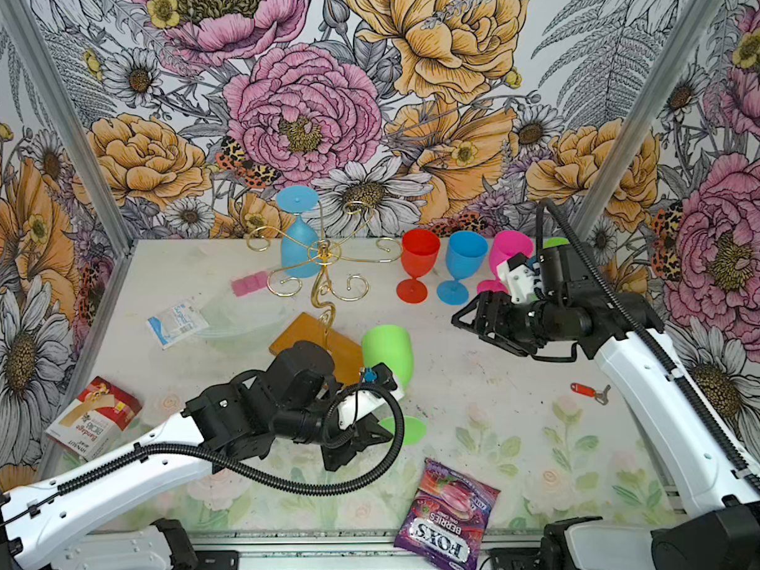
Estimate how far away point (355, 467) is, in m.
0.873
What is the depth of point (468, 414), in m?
0.942
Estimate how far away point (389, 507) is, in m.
0.827
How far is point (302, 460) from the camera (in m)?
0.880
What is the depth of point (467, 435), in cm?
91.0
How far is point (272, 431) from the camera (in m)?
0.538
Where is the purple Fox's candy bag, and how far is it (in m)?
(444, 524), 0.786 m
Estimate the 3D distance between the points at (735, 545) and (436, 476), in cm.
49.1
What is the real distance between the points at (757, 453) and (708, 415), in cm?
47.2
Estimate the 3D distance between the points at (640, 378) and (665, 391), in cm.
2.4
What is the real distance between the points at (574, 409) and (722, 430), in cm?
53.3
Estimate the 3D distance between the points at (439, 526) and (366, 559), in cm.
13.2
